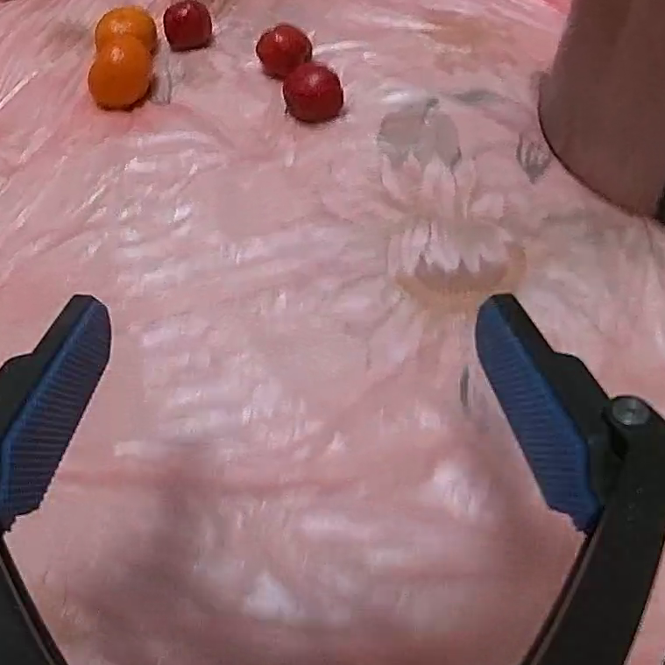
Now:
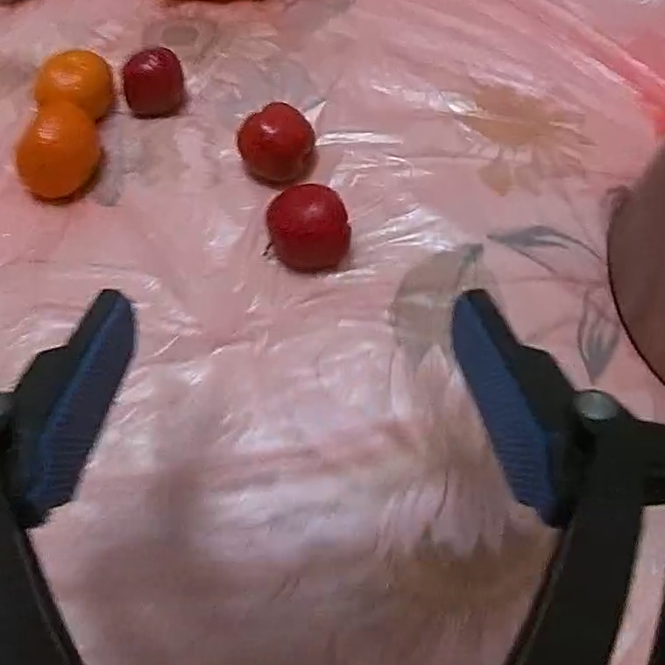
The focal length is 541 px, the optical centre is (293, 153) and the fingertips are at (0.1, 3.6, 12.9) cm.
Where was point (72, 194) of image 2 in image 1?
[133, 103]
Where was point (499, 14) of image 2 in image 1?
out of view
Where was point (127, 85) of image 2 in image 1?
[168, 28]
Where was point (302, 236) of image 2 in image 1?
[310, 96]
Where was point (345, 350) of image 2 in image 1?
[348, 159]
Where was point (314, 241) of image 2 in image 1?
[319, 98]
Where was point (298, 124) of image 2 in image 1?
[300, 36]
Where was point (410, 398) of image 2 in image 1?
[396, 180]
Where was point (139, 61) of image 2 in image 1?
[177, 9]
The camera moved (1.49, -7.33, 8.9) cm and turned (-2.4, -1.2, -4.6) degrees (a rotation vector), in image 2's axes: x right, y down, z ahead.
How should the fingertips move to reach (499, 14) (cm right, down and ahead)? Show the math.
In image 1: out of view, so can't triangulate
Estimated depth ≈ 32.5 cm
Right of the camera ≈ 13.4 cm
Down from the camera ≈ -9.1 cm
Offset = (right, down, depth) - fingertips = (13.4, -9.1, 32.5) - (0.1, 3.6, 12.9) = (13.3, -12.7, 19.6) cm
If I closed now, would that point be between the fingertips? no
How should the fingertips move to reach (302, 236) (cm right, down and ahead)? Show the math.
In image 1: (310, 96)
Lens distortion: small
Corrected for the turn = (310, 96) rotated by (2.4, 1.2, 4.6) degrees = (327, 75)
Shift in y = 75 - 236 = -161 px
Pixels from centre = 75 - 153 = -78 px
Depth = (focal length · move down - pixels from centre · move ahead) / shift = (541 · (-7.33) - (-78) · 8.9) / (-161) = (-3965.53 - (-694.2)) / (-161) = -3271.33 / (-161) = 20.3 cm
Right of the camera = (x - centre x) · depth / focal length = (302 - 293) · 20.3 / 541 = 0.3 cm
Down from the camera = (y - centre y) · depth / focal length = (236 - 153) · 20.3 / 541 = 3.1 cm
Offset = (right, down, depth) - fingertips = (0.3, 3.1, 20.3) - (0.1, 3.6, 12.9) = (0.2, -0.5, 7.4) cm
If I closed now, would that point be between the fingertips? no
